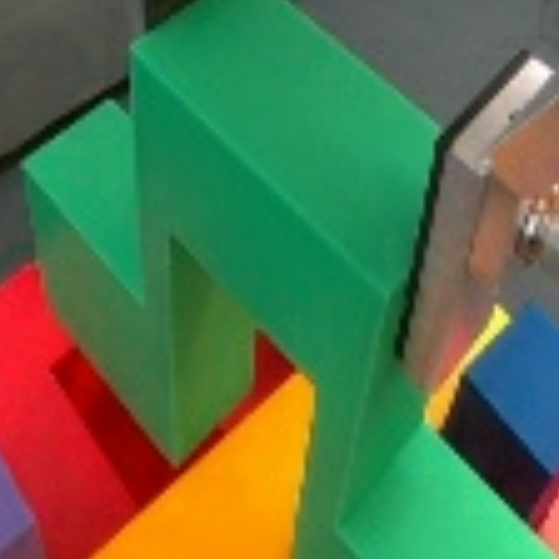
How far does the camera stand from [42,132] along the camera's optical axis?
0.39 meters

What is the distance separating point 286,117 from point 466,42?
33.8 cm

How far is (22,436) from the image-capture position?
243mm

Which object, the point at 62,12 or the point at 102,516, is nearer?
the point at 102,516

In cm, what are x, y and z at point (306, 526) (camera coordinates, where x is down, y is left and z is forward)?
(4.2, -0.6, 17.7)

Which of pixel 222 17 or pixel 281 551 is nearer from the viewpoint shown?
pixel 222 17

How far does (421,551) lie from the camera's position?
0.17 metres

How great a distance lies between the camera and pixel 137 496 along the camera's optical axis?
11.38 inches

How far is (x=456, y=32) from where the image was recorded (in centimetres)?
45.9

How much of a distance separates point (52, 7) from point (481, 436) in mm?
268

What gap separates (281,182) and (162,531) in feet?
0.32

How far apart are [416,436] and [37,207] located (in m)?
0.11

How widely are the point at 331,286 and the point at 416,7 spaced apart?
0.36 metres

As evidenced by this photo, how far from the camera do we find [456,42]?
0.46 m

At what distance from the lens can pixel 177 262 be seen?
0.17 m

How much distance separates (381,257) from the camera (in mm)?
127

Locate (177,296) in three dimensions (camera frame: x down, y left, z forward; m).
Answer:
(0.003, 0.024, 0.181)

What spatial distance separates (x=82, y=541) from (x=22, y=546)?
0.180 feet

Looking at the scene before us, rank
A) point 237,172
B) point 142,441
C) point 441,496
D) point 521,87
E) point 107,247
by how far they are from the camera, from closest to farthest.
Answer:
point 521,87 < point 237,172 < point 441,496 < point 107,247 < point 142,441

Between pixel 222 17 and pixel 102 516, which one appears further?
pixel 102 516

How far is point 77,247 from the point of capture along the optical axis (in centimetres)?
20.8

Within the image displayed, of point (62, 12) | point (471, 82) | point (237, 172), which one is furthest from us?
point (471, 82)

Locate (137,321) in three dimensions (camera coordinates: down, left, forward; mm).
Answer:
(8, 36, 198)
